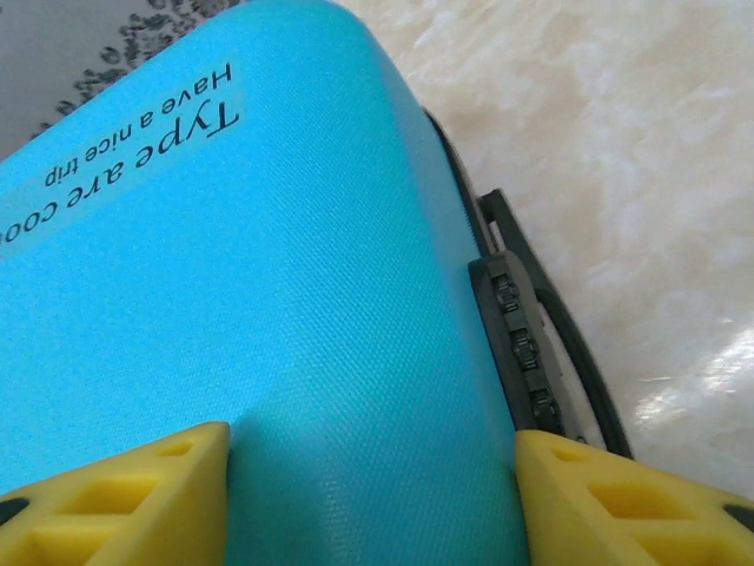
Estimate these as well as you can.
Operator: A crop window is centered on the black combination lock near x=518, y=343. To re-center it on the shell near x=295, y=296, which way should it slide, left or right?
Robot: Left.
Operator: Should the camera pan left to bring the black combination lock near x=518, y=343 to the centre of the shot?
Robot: No.
